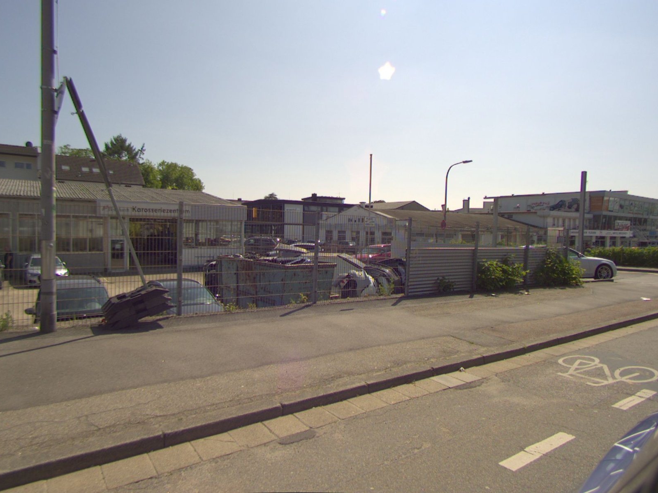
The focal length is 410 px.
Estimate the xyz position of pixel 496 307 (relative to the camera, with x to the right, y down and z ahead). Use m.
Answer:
(3.38, 1.19, 8.59)

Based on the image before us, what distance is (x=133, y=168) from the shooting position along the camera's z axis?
62.6 m

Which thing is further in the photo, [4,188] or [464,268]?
[4,188]

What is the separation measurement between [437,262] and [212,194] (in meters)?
30.8

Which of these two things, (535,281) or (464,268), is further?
(535,281)

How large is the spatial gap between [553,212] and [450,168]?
53471mm

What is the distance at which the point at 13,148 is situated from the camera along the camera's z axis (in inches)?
2059

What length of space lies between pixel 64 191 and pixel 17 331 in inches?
754

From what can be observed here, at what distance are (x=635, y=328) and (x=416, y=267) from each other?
400cm

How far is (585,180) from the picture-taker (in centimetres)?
2952

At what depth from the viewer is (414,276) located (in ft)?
30.3

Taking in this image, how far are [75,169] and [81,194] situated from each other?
1449 inches

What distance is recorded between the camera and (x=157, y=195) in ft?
102

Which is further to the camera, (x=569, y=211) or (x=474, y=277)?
(x=569, y=211)

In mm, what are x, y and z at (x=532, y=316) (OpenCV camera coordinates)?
(3835, 1267, 8057)

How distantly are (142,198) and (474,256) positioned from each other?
2460cm

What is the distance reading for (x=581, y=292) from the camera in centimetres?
1132

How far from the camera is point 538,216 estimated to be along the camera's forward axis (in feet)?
233

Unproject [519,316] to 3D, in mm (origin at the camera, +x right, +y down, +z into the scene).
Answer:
(3504, 1253, 7861)

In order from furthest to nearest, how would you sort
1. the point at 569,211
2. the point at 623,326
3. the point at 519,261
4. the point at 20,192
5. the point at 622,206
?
the point at 622,206, the point at 569,211, the point at 20,192, the point at 519,261, the point at 623,326

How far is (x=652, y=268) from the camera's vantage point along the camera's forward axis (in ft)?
81.0

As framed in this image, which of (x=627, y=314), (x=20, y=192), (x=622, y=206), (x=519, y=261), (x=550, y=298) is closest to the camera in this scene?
(x=627, y=314)

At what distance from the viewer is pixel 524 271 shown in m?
11.2
